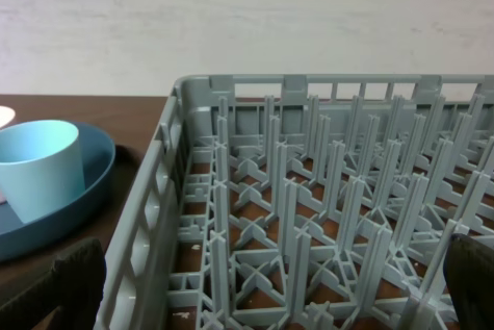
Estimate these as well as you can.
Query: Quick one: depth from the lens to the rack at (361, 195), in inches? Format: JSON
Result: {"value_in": 10.9}
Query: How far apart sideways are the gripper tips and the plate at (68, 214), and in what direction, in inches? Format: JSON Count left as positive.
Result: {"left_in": 7.1}
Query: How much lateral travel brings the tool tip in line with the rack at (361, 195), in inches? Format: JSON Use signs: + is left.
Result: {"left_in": -2.8}
